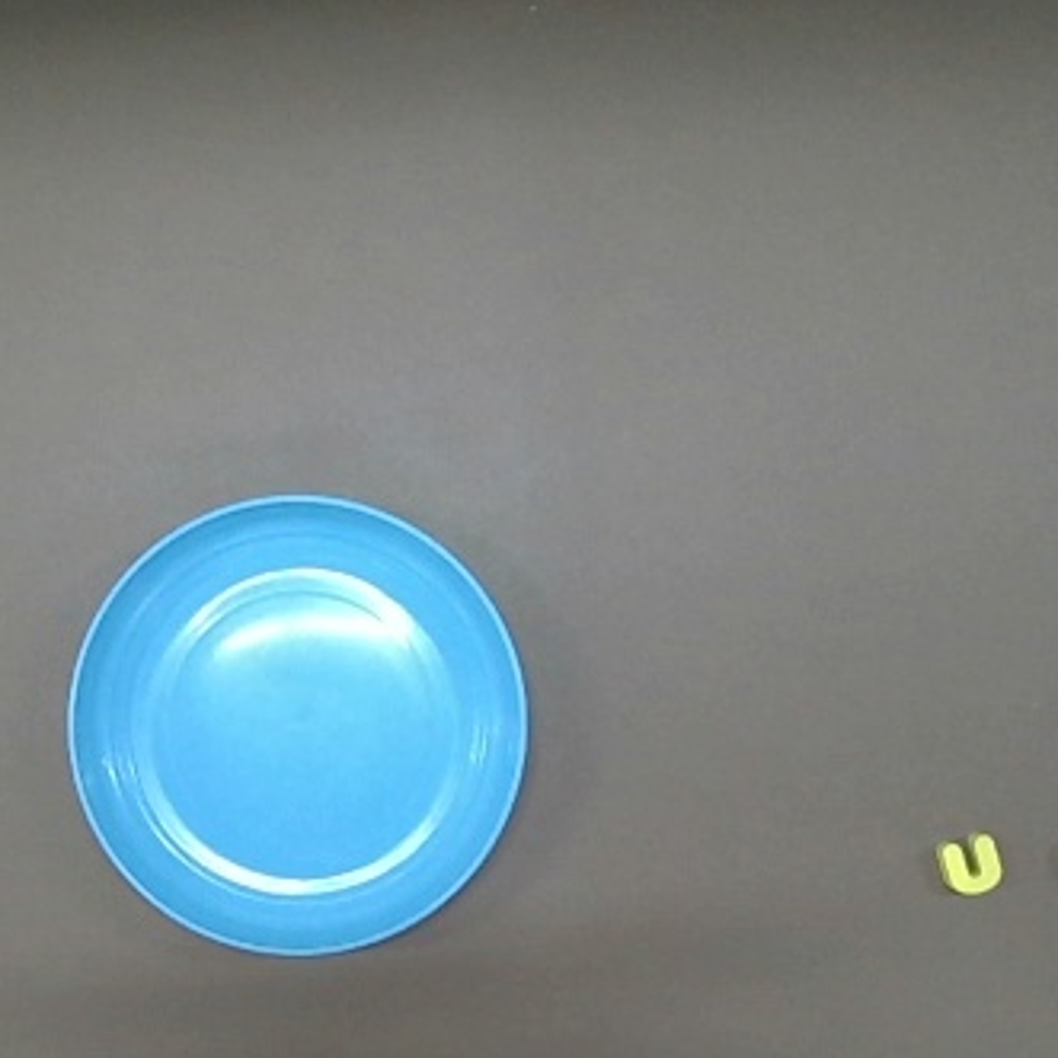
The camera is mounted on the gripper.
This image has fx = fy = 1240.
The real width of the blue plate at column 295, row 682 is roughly 20 centimetres.
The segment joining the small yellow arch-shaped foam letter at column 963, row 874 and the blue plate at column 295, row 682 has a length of 31 centimetres.
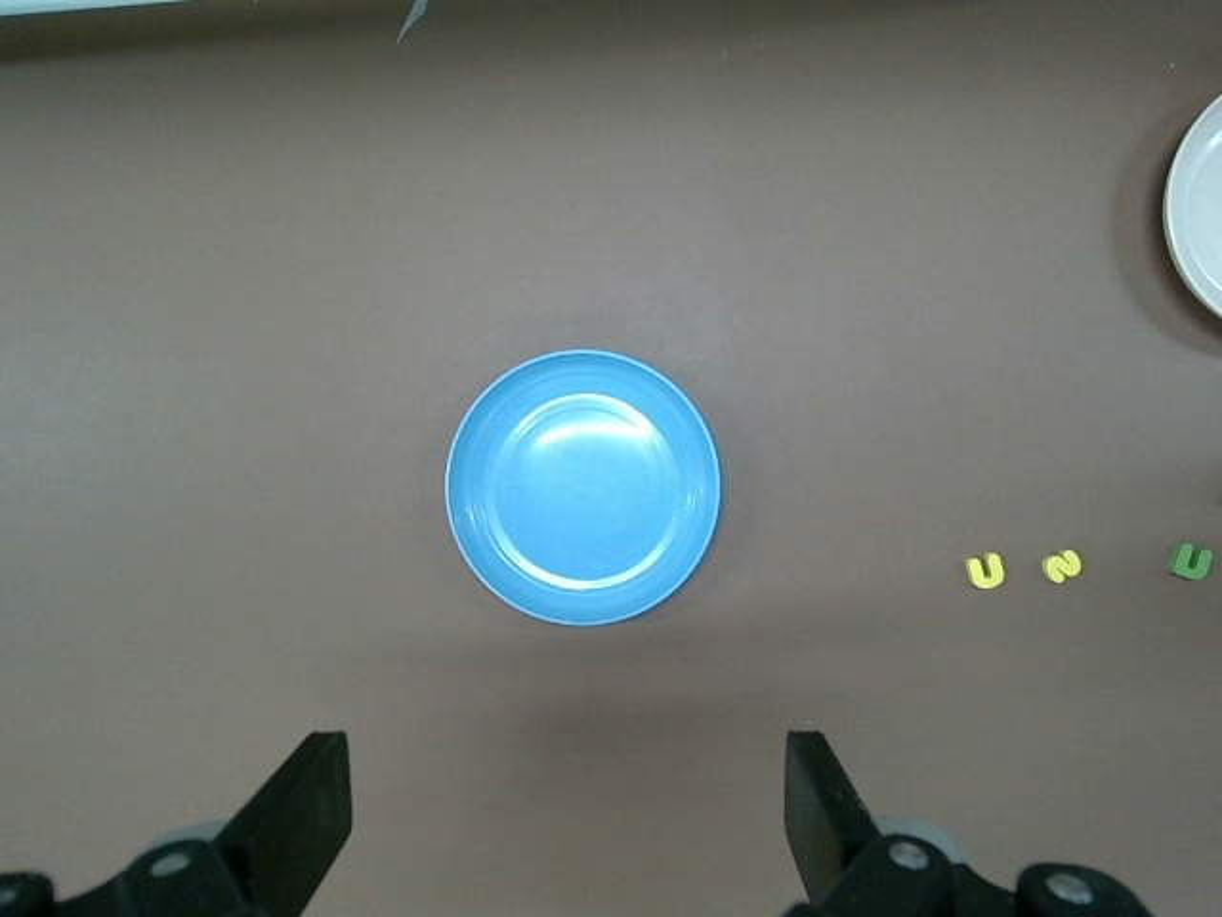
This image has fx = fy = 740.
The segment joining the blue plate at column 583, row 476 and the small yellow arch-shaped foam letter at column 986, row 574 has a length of 31 centimetres.
